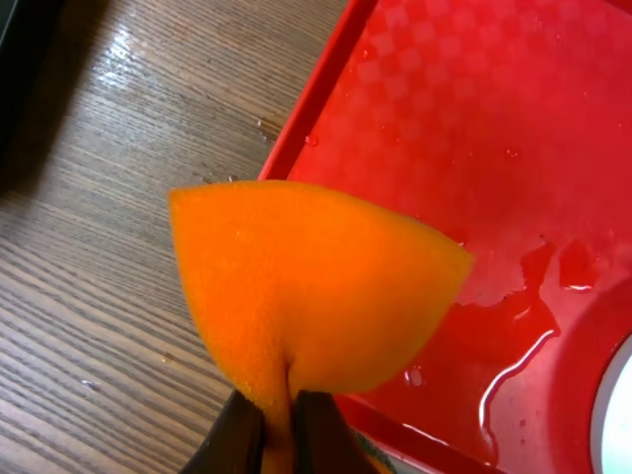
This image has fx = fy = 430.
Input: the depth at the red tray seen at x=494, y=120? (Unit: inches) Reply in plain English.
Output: The estimated depth of the red tray seen at x=494, y=120 from the camera is 10.0 inches.
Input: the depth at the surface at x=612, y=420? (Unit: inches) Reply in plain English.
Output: The estimated depth of the surface at x=612, y=420 from the camera is 10.3 inches.
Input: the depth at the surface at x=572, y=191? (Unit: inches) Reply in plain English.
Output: The estimated depth of the surface at x=572, y=191 from the camera is 10.3 inches.
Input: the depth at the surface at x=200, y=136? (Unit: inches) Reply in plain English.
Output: The estimated depth of the surface at x=200, y=136 from the camera is 9.4 inches.
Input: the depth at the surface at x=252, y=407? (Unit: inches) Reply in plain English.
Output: The estimated depth of the surface at x=252, y=407 from the camera is 2.9 inches.
